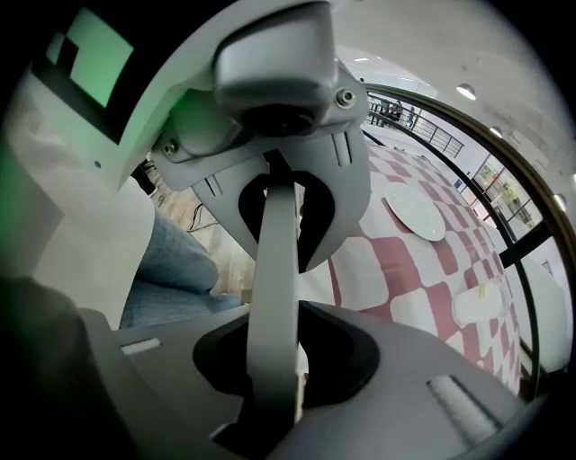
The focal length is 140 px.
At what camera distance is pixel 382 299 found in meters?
0.132

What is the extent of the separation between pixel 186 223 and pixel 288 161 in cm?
141.7

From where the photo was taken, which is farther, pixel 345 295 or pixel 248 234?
pixel 345 295

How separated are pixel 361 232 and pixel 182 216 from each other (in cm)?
151.8

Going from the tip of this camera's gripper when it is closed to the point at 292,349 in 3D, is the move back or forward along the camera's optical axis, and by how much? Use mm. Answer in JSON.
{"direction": "back", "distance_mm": 70}

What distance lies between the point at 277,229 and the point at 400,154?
1.999 feet

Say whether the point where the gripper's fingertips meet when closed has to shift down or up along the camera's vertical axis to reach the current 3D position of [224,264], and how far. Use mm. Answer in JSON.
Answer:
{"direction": "down", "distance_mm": 165}

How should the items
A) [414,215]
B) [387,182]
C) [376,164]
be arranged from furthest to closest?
[376,164] → [387,182] → [414,215]

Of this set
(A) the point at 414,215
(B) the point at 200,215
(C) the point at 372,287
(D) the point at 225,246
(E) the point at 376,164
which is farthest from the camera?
(B) the point at 200,215

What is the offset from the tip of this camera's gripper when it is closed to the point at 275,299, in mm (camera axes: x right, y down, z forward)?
(2, -29, -59)

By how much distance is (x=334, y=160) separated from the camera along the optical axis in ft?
0.222

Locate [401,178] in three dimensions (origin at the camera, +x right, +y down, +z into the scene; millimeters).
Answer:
(295, -145, 278)

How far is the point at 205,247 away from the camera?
97.9cm

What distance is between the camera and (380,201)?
220 mm

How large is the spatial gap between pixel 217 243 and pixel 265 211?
1.074 m

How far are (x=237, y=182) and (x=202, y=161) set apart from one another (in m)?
0.025

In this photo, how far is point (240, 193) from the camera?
8.7 centimetres

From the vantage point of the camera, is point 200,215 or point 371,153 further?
point 200,215

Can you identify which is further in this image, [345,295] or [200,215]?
[200,215]

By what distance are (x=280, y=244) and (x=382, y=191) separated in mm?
278

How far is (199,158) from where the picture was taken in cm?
6.6

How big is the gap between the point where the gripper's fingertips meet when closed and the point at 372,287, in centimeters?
11.2

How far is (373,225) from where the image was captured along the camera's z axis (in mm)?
190

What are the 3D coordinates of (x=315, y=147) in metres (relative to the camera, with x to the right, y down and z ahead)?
(0.014, -0.045, 0.064)

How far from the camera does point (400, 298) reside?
13.0 centimetres

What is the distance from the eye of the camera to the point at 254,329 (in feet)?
0.135

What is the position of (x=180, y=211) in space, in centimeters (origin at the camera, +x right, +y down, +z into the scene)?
(-111.8, -23.3, 119.0)
